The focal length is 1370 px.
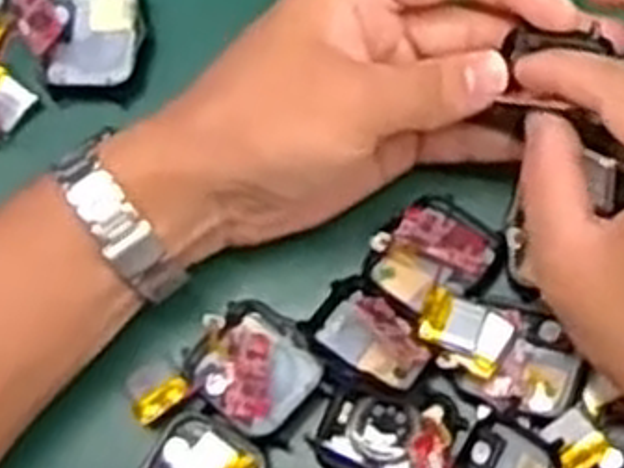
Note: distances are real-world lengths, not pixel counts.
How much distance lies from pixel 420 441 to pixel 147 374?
0.312 feet

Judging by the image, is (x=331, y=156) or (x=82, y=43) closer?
(x=331, y=156)

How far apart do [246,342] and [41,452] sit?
0.248ft

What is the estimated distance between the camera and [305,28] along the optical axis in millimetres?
431

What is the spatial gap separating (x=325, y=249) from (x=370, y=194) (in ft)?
0.081

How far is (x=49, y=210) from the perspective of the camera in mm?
434

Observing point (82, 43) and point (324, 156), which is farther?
point (82, 43)

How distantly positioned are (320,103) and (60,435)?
0.470ft

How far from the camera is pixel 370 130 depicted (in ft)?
1.394

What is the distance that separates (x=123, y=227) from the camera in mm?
433

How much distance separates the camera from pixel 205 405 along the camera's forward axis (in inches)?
18.16

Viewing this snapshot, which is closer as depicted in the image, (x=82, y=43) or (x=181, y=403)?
(x=181, y=403)

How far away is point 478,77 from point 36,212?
14.4 cm

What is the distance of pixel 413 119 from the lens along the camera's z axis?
16.97 inches

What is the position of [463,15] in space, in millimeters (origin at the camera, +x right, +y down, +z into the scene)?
(48, -69, 436)

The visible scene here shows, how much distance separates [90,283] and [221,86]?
7.4 cm

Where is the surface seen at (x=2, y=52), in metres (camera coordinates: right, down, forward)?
(-0.110, -0.065, 0.508)

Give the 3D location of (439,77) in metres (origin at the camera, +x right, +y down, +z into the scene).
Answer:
(0.040, -0.049, 0.431)

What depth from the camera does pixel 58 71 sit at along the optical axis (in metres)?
0.502

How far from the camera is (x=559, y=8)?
0.410 metres

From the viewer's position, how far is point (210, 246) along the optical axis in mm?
453
